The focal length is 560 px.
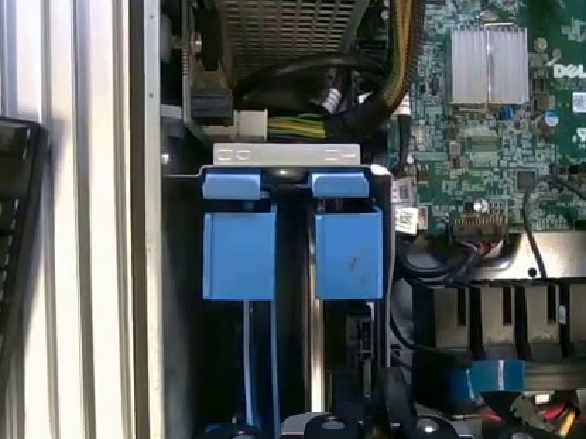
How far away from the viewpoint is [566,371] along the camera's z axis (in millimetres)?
229

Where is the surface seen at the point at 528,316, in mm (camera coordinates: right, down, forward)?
(103, 42, 236)

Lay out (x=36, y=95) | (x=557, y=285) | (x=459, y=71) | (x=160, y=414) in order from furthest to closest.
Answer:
(x=36, y=95) > (x=459, y=71) > (x=557, y=285) > (x=160, y=414)

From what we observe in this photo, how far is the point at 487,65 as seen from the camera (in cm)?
30.1

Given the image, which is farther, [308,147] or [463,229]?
[463,229]

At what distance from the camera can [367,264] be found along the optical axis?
170mm

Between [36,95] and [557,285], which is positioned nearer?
[557,285]

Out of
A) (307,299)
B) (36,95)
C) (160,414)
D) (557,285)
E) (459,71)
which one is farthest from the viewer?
(36,95)

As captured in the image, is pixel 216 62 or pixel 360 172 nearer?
pixel 360 172

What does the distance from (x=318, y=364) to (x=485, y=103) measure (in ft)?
0.635

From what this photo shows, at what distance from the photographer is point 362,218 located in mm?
170

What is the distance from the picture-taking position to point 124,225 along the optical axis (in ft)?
1.075

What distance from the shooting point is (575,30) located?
12.33 inches

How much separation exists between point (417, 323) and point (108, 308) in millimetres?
180

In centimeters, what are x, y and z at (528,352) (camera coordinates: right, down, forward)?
(10.2, 5.8, 23.5)

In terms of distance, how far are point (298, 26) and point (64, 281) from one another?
8.18 inches

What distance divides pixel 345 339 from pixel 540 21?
24.0cm

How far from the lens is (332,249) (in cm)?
17.0

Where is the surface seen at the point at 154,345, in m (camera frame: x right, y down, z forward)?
(-0.037, 0.034, 0.153)

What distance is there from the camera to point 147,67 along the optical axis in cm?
15.4

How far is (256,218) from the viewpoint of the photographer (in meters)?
0.169

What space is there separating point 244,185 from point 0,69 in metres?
0.234

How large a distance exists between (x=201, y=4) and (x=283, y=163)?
0.067 meters
